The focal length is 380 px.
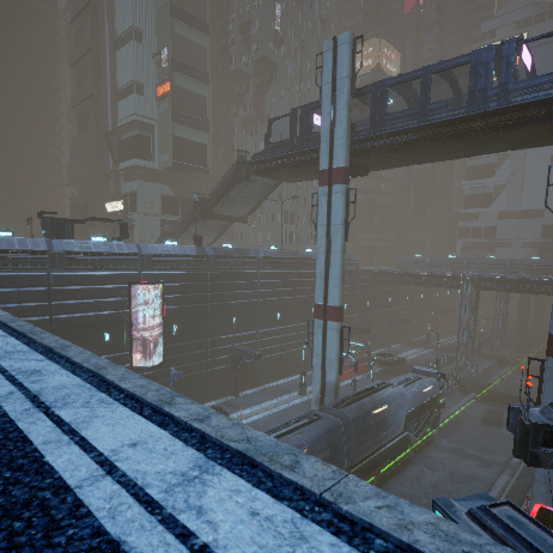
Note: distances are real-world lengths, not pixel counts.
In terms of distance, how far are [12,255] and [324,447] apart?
21.7 m

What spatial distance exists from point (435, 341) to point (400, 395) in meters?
38.3

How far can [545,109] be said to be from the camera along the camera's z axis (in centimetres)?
1820

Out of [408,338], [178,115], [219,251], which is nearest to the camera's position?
[219,251]

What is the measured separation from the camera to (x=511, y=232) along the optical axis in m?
75.9

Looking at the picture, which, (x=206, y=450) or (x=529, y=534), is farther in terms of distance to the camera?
(x=529, y=534)

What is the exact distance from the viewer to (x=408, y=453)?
27083 millimetres

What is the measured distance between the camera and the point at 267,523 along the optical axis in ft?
5.58

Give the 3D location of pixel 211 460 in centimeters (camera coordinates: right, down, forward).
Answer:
(-40, 114, 231)

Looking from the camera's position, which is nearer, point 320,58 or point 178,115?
point 178,115

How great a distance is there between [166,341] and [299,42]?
51726 mm

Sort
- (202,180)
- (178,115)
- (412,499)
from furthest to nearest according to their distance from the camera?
(202,180) → (178,115) → (412,499)

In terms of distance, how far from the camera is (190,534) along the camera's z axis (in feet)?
5.35

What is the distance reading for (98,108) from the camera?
2224 inches

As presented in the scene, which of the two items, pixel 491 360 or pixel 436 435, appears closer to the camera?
pixel 436 435

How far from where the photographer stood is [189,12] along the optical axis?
168 feet

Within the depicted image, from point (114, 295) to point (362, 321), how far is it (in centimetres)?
3376

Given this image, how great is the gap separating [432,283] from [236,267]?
2575 centimetres

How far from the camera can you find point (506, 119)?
63.7 ft

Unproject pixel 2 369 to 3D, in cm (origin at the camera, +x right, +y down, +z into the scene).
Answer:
(-280, 97, 406)

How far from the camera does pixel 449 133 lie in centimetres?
2164

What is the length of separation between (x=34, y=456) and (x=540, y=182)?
3536 inches

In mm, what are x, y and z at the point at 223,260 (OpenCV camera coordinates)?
(-4772, -1336, 35587)
